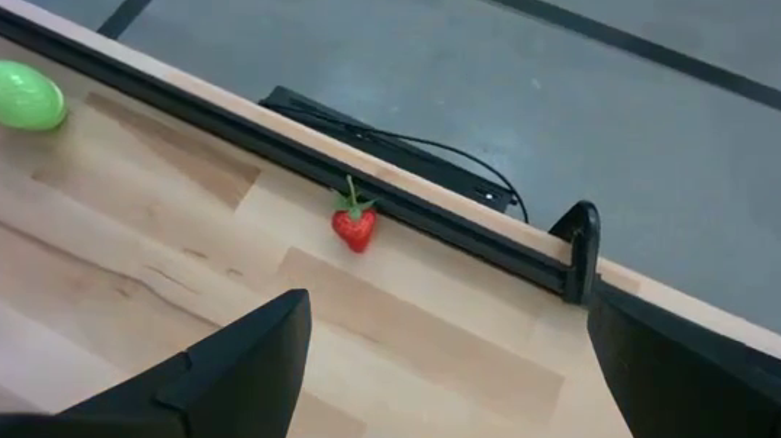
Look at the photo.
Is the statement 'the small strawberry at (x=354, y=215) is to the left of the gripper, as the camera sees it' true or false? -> True
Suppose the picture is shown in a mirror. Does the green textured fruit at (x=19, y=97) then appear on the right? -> Yes
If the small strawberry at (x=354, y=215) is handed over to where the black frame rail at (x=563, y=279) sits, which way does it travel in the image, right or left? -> Right
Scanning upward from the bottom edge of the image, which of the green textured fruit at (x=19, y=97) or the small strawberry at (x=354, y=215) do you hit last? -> The green textured fruit
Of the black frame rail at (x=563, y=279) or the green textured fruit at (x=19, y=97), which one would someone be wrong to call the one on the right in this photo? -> The green textured fruit
